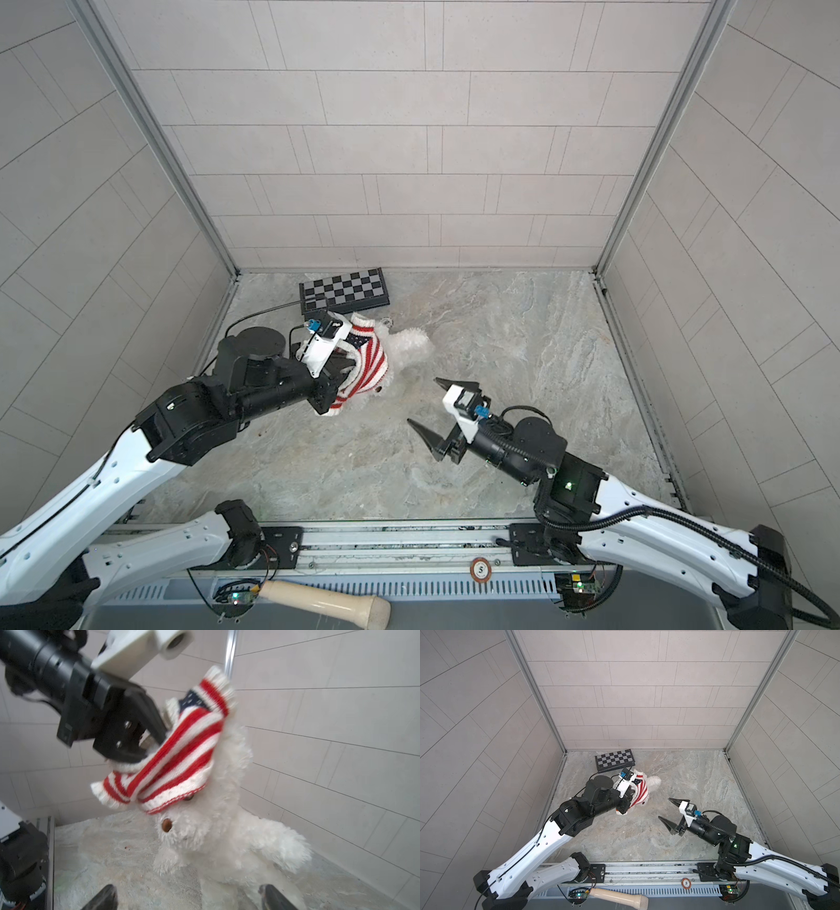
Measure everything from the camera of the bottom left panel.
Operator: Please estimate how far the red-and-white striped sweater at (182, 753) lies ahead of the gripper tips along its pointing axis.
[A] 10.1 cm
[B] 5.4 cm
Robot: [A]
